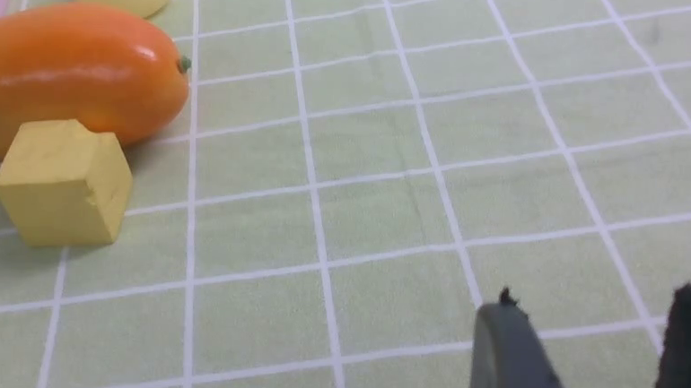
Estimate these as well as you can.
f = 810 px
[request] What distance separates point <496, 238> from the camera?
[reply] 271 millimetres
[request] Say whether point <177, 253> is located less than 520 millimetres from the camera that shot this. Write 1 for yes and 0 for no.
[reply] 1
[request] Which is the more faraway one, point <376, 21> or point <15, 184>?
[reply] Point <376, 21>
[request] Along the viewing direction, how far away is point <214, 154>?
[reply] 314 millimetres
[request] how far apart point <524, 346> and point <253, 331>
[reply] 162 millimetres
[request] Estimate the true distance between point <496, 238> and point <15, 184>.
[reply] 161 millimetres
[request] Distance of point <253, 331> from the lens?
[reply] 253 millimetres
